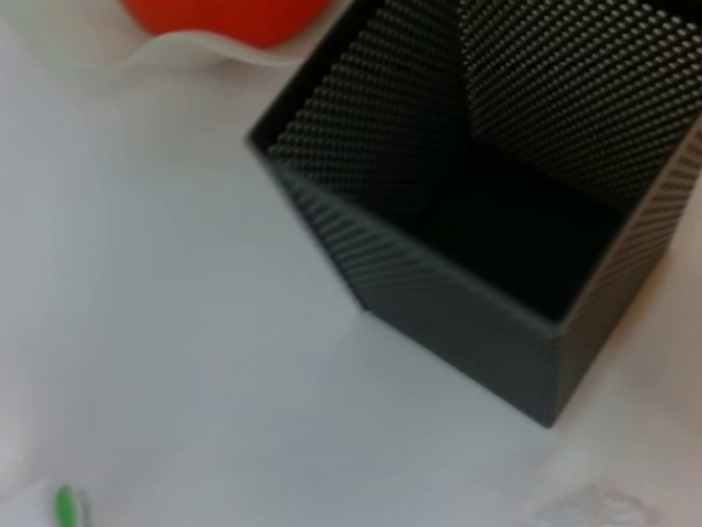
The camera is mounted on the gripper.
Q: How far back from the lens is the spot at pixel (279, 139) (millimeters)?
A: 164 mm from the camera.
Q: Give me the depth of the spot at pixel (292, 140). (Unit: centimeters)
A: Maybe 16.9 cm.
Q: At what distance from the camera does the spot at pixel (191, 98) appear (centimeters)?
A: Close to 30.1 cm.
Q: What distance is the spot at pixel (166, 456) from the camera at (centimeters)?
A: Close to 25.3 cm.
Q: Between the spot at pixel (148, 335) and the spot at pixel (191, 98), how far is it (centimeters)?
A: Approximately 9.3 cm.
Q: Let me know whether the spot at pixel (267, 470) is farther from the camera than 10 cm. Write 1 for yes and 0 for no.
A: 1
